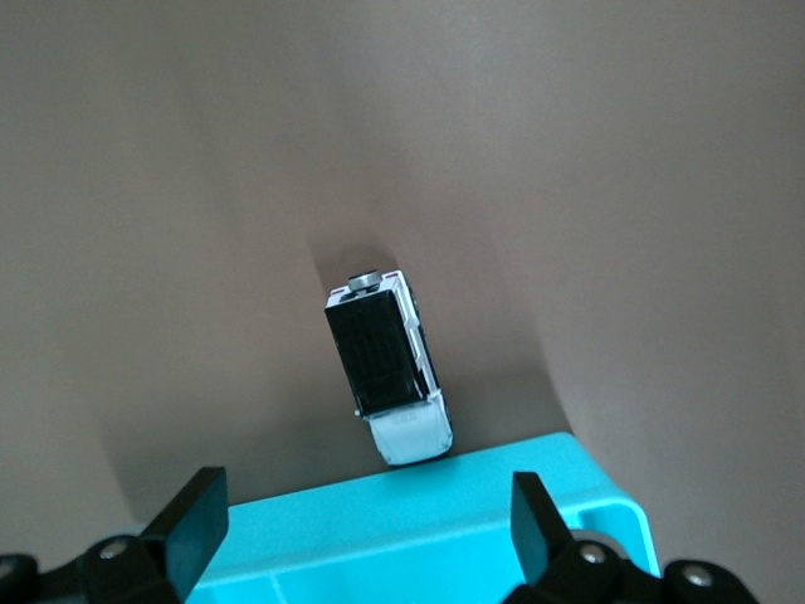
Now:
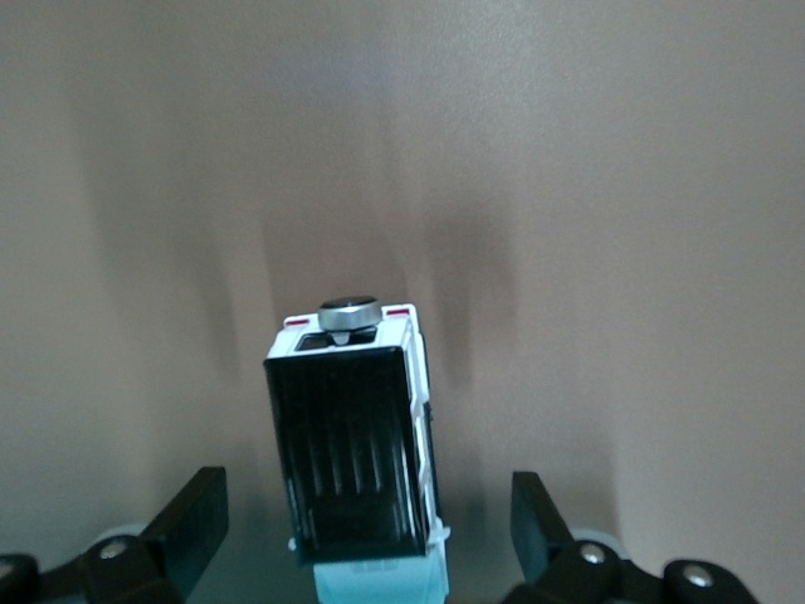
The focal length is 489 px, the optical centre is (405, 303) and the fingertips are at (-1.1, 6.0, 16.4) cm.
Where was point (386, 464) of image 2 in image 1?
[395, 353]
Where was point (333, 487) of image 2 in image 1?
[371, 369]
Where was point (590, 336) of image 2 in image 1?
[514, 277]
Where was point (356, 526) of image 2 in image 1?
[385, 388]
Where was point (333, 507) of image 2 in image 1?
[373, 379]
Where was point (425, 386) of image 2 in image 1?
[415, 315]
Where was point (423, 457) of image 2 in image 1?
[418, 351]
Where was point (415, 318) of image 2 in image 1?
[402, 278]
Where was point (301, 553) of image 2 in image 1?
[361, 410]
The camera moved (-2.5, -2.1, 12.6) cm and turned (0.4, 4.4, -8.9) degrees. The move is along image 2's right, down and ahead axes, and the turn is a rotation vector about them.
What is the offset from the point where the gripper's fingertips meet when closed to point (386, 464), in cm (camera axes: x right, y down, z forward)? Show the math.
In image 1: (395, 353)
Lens distortion: small
With the camera's turn undone = (395, 353) rotated by (-0.4, -4.4, 8.9) degrees = (349, 352)
Shift in y = 352 - 464 = -112 px
Pixels from centre = 352 - 303 = 49 px
Depth = (focal length * move down - pixels from centre * move ahead) / shift = (489 * (-2.1) - 49 * 12.6) / (-112) = (-1026.9 - 617.4) / (-112) = -1644.3 / (-112) = 14.7 cm
Right of the camera = (x - centre x) * depth / focal length = (386 - 405) * 14.7 / 489 = -0.6 cm
Down from the camera = (y - centre y) * depth / focal length = (464 - 303) * 14.7 / 489 = 4.8 cm
From the fingertips = (right, down, depth) - fingertips = (-0.6, 4.8, 14.7) - (-1.1, 6.0, 16.4) = (0.5, -1.2, -1.7) cm
Between the fingers? maybe
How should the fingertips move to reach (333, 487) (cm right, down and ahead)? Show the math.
In image 1: (371, 369)
Lens distortion: small
With the camera's turn undone = (371, 369) rotated by (-0.4, -4.4, 8.9) degrees = (323, 364)
Shift in y = 364 - 487 = -123 px
Pixels from centre = 364 - 303 = 61 px
Depth = (focal length * move down - pixels from centre * move ahead) / shift = (489 * (-2.1) - 61 * 12.6) / (-123) = (-1026.9 - 768.6) / (-123) = -1795.5 / (-123) = 14.6 cm
Right of the camera = (x - centre x) * depth / focal length = (333 - 405) * 14.6 / 489 = -2.1 cm
Down from the camera = (y - centre y) * depth / focal length = (487 - 303) * 14.6 / 489 = 5.5 cm
From the fingertips = (right, down, depth) - fingertips = (-2.1, 5.5, 14.6) - (-1.1, 6.0, 16.4) = (-1.0, -0.5, -1.8) cm
Between the fingers? yes
